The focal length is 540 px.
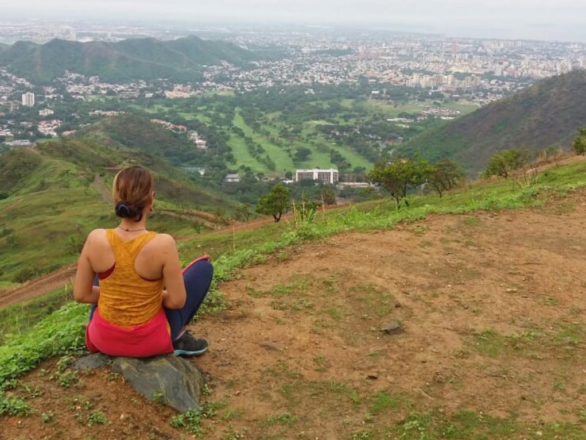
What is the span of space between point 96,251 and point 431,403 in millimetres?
2305

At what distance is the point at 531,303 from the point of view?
503 centimetres

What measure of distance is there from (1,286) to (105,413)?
56.2ft

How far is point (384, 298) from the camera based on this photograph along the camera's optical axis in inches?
197

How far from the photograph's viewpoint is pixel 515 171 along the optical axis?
63.2 feet

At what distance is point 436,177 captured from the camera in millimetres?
17831

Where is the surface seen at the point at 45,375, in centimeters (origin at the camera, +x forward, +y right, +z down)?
(346, -159, 100)

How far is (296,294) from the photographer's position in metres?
5.05

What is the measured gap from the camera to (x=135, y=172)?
2.94 m

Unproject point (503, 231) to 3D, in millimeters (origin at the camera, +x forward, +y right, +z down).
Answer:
(6997, 2735, 153)

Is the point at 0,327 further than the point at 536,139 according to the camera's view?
No

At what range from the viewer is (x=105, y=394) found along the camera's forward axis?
321 centimetres

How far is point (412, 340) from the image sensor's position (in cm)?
431

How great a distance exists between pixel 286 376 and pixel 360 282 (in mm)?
1762

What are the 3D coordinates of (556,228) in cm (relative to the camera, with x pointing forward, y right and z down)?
(715, 350, 12)

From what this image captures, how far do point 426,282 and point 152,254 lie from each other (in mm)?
3185

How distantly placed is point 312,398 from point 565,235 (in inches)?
190

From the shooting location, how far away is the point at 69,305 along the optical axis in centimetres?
539

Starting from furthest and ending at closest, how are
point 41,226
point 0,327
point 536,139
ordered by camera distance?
point 536,139, point 41,226, point 0,327

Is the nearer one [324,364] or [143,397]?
[143,397]

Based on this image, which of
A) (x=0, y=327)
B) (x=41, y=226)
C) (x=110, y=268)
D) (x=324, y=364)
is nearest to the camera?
(x=110, y=268)

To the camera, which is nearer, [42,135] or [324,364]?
[324,364]

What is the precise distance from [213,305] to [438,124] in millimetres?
72958
